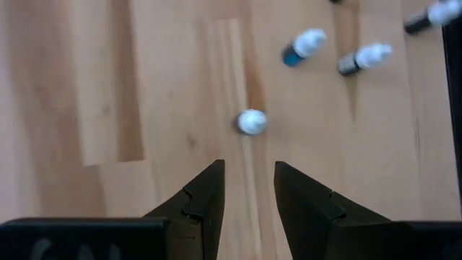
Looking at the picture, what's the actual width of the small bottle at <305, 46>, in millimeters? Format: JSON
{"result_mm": 18}

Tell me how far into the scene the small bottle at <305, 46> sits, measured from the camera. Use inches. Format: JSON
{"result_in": 7.0}

